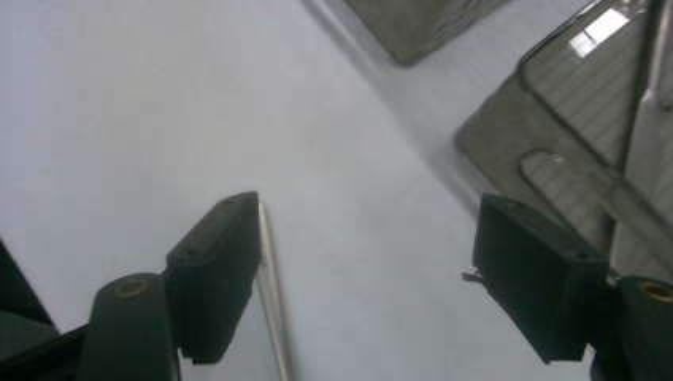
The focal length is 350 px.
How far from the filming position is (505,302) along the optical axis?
0.09 meters

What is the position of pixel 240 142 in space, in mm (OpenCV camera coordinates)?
(-58, -29, 208)

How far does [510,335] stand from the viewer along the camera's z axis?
195 millimetres

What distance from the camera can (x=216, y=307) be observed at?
0.224ft

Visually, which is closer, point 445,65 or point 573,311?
point 573,311

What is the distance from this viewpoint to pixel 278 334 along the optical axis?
0.19 meters

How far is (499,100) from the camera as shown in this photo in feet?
0.53

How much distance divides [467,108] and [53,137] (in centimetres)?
25.3

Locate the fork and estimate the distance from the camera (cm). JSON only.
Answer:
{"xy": [272, 302], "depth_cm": 18.9}

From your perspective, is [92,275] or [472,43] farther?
[472,43]

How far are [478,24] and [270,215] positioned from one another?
0.618 feet

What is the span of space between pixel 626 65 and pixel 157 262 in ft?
1.06

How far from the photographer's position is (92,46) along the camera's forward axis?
0.21 meters

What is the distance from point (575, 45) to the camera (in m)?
0.15

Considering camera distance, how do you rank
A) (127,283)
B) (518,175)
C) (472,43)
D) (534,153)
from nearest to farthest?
1. (127,283)
2. (534,153)
3. (518,175)
4. (472,43)

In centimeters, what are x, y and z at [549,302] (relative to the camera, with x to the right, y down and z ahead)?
(4.3, 2.3, 7.0)

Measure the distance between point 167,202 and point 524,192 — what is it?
201 millimetres

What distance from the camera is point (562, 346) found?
0.225 feet
